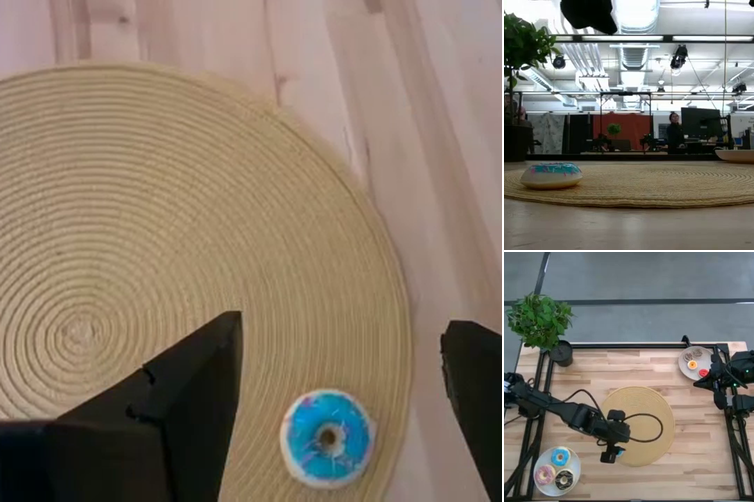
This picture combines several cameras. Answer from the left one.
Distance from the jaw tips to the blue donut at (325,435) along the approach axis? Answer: Around 93 millimeters.
